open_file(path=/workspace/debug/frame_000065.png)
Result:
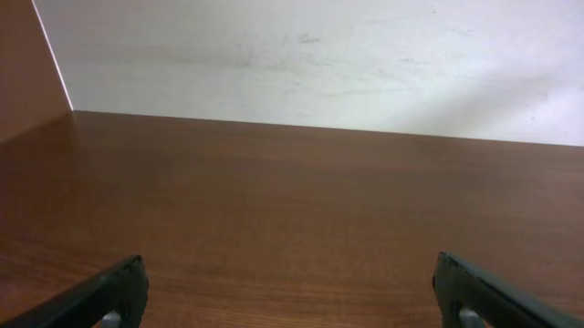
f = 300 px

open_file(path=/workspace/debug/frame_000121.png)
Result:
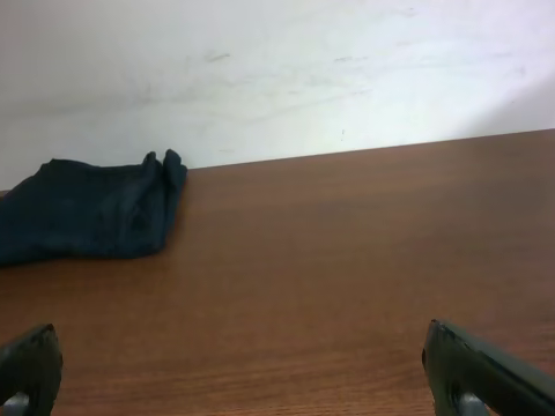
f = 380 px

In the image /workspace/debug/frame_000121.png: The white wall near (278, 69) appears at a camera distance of 57.0 cm.
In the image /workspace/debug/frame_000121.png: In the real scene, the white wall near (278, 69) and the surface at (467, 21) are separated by 27.6 cm, point to point.
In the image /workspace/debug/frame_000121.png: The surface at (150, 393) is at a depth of 27.8 cm.
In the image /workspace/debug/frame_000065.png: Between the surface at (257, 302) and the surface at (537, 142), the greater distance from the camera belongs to the surface at (537, 142).
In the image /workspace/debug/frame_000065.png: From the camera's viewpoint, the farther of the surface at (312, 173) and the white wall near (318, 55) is the white wall near (318, 55).
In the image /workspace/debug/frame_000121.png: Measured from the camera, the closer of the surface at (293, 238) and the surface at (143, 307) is the surface at (143, 307).
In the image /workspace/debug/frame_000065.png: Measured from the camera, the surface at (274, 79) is 60.2 cm away.
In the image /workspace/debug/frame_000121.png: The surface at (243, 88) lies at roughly 58.0 cm from the camera.
